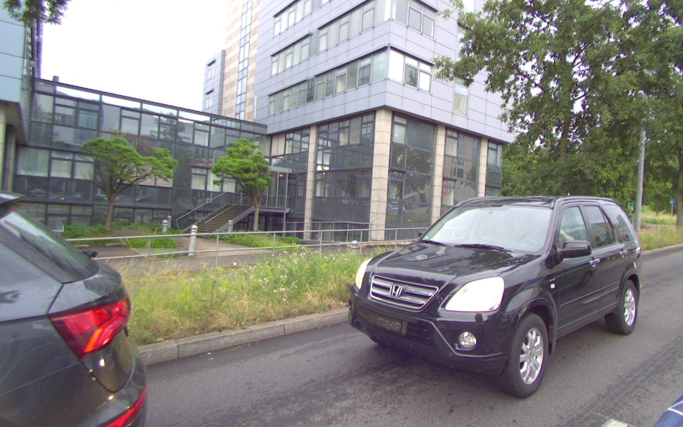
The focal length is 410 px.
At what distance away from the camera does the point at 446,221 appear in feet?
16.2

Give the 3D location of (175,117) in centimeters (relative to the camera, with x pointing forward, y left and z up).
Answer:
(3098, 1246, 694)

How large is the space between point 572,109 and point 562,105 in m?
2.04

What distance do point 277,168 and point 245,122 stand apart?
5595 millimetres

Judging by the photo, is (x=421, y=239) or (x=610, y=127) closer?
(x=421, y=239)

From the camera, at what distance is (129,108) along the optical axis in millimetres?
29132

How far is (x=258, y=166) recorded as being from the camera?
86.0 ft

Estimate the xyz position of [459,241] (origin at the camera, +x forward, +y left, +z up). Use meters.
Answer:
(4.61, -1.35, -0.31)

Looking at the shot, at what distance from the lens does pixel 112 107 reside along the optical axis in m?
28.6

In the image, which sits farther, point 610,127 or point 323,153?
point 323,153

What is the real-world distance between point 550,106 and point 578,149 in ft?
5.77

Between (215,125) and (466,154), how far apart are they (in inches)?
772

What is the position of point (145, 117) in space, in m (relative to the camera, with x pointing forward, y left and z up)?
(29.90, 14.22, 6.69)

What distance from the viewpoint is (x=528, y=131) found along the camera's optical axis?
591 inches

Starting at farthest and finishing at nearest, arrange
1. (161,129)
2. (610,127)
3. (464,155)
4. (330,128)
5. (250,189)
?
(161,129)
(330,128)
(464,155)
(250,189)
(610,127)

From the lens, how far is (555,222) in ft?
12.8

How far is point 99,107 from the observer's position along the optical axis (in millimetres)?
28157

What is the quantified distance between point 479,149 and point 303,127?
13.4m

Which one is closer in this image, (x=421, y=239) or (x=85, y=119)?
(x=421, y=239)

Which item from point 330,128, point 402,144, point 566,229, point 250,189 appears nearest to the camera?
point 566,229

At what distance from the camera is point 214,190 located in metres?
33.2

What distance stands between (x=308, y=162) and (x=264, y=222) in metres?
8.26

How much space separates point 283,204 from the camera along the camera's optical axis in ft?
120
